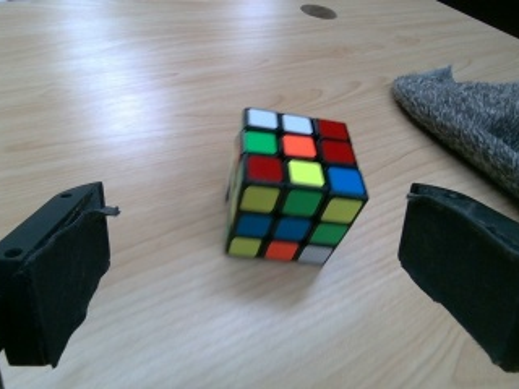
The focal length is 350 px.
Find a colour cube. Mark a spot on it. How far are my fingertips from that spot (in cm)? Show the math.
Where the fingertips would meet: at (250, 200), depth ~ 11.2 cm
Colour cube: at (295, 183), depth ~ 15.2 cm
Ahead = object depth - fingertip depth = 15.2 - 11.2 = 4.0 cm
Right of the fingertips ~ 2.3 cm
Down from the fingertips ~ -0.7 cm
Straight-line distance = sqrt(ahead**2 + right**2 + down**2) = sqrt(4.0**2 + 2.3**2 + (-0.7)**2) = 4.7 cm
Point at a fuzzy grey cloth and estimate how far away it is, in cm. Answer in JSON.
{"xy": [492, 120], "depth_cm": 28.0}
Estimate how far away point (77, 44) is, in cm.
32.5
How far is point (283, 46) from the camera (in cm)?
37.6
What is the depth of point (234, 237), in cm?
17.7
